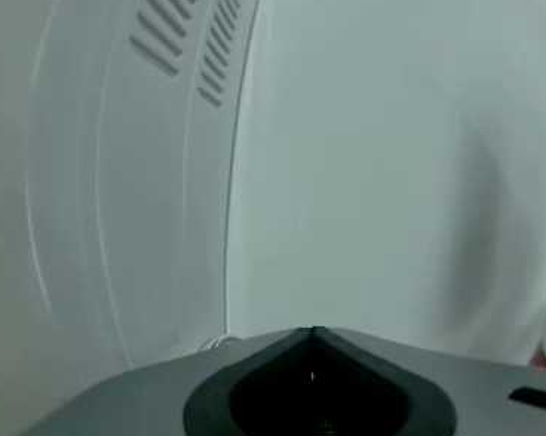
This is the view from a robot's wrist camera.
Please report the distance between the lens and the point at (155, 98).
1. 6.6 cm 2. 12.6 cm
2
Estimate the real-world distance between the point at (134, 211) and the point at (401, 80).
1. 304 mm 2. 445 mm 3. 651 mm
1
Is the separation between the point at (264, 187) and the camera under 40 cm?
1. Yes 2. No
1
